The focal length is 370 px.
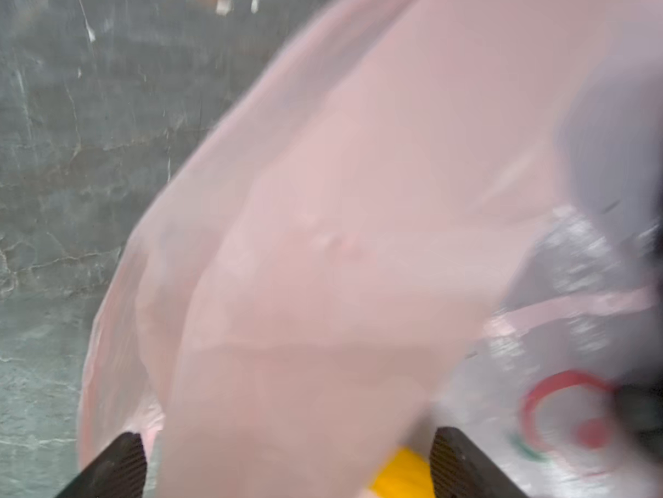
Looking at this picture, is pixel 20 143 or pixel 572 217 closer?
pixel 20 143

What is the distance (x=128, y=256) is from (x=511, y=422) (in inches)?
7.33

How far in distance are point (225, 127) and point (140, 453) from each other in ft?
0.403

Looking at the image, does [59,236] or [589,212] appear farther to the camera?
[589,212]

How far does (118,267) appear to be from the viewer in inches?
5.83

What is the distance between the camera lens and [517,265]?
0.183m

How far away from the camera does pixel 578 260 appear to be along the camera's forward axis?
0.189m

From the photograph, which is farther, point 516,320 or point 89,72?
point 516,320

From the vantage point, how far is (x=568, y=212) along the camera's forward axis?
0.189m

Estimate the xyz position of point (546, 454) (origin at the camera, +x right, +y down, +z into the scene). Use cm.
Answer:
(9.7, 8.8, 18.4)

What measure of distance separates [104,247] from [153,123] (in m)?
0.054

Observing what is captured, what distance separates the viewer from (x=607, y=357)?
19.1cm

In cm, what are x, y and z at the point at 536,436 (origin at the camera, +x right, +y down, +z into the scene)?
(9.3, 8.0, 18.3)

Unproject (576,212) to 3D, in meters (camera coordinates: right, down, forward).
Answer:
(0.113, -0.016, 0.189)

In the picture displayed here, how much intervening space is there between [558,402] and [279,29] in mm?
206

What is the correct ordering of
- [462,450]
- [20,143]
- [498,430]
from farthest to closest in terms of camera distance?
[498,430] → [20,143] → [462,450]

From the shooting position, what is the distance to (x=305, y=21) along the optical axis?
0.168 meters

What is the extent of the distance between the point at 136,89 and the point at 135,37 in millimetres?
22

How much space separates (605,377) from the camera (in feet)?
0.626

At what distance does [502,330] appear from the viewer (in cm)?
18.1

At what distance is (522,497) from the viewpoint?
7.2cm

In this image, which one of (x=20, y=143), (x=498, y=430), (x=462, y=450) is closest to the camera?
(x=462, y=450)

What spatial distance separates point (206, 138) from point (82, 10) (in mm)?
74
